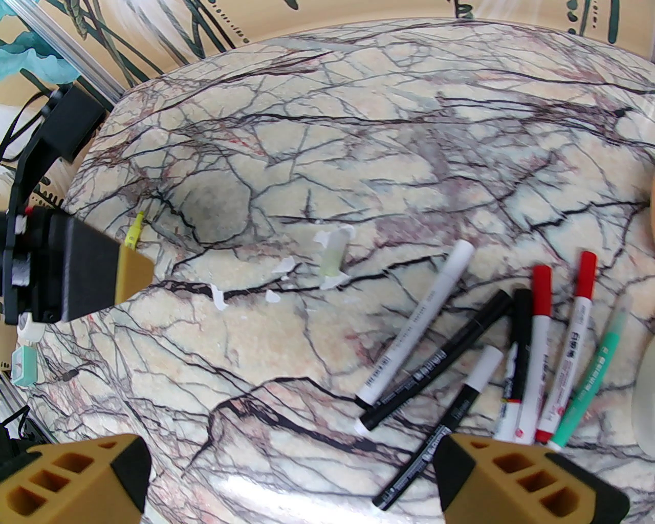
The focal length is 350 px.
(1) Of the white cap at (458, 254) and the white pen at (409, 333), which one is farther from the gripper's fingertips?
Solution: white cap
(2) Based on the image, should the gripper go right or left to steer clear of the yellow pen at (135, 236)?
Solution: right
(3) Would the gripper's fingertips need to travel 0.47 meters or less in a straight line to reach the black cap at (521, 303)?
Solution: Yes
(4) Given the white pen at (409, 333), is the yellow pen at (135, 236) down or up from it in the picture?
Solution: up
